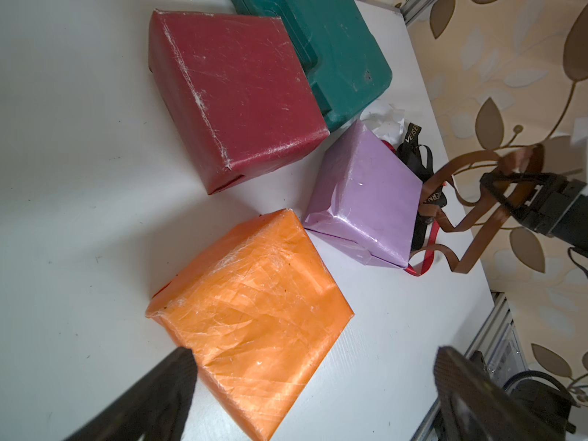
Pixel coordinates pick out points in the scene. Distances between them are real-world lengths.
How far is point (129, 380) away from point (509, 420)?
0.869ft

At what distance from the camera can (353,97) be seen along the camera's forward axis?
344 millimetres

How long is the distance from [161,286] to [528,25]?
760 millimetres

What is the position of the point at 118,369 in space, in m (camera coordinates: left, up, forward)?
(0.145, -0.117, 0.219)

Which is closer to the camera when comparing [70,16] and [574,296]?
[70,16]

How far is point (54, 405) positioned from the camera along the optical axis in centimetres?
19.9

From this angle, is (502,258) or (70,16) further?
(502,258)

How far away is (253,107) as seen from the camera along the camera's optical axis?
23.6cm

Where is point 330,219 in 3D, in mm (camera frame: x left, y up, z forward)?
(-41, 1, 266)

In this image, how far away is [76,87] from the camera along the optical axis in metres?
0.24

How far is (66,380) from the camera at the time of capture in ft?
0.67

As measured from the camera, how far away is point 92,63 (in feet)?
0.81

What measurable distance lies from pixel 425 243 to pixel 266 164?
372mm

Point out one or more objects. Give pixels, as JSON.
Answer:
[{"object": "brown ribbon", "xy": [486, 234]}]

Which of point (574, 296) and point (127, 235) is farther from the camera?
point (574, 296)

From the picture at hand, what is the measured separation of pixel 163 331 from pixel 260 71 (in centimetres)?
24.8

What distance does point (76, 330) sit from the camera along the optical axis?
8.33 inches

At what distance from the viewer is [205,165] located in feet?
0.80
